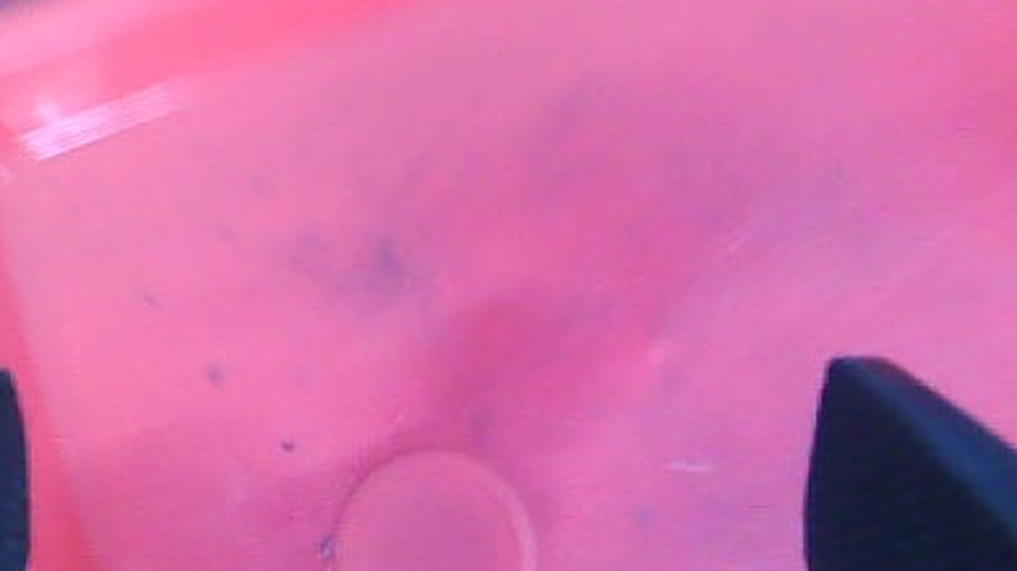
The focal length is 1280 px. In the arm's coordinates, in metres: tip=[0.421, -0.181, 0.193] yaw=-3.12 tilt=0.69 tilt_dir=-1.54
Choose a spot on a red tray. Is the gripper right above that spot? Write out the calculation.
Red tray: pixel (418, 225)
Going straight down, the gripper lands at: (420, 498)
Gap right in the image ≈ -0.001 m
Gap up in the image ≈ 0.069 m
Image right, in the arm's axes = (cos(yaw), sin(yaw)) = (cos(-3.12), sin(-3.12)) = (-1.000, -0.022)
Image up, in the arm's axes = (-sin(yaw), cos(yaw)) = (0.022, -1.000)
Move = gap right * image right + gap up * image up = -0.001 * (-1.000, -0.022) + 0.069 * (0.022, -1.000) = (0.003, -0.069) m
Goal = tip + move = (0.421, -0.181) + (0.003, -0.069) = (0.424, -0.250) m
Distance to move = sqrt(0.003^2 + (-0.069)^2) = 0.069 m
Lined up (within 0.02 m)? 0.069 >= 0.02, so no
